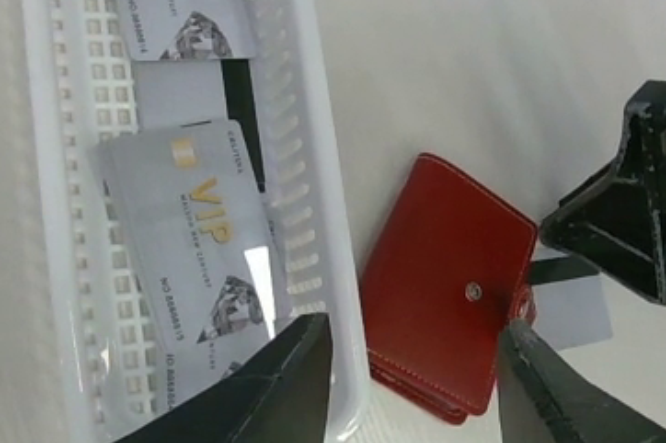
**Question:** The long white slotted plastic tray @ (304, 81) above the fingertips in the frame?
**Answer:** yes

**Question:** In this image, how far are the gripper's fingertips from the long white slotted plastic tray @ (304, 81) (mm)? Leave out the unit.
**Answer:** 168

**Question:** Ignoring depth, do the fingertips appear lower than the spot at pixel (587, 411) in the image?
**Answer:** no

